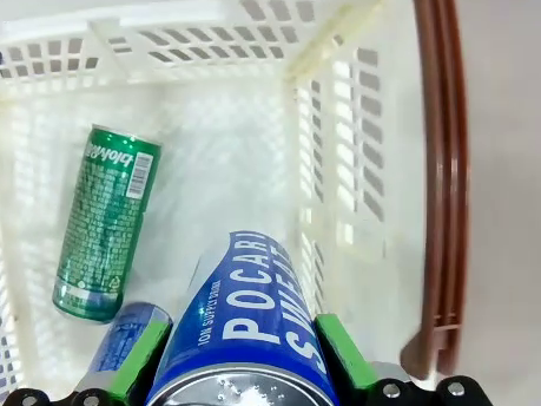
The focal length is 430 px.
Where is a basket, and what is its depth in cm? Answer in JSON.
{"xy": [285, 57], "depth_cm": 25.4}
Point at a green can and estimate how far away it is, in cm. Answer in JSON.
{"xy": [118, 169], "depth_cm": 26.3}
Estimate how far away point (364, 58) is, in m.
0.18
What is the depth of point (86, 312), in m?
0.28
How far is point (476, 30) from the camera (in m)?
0.33
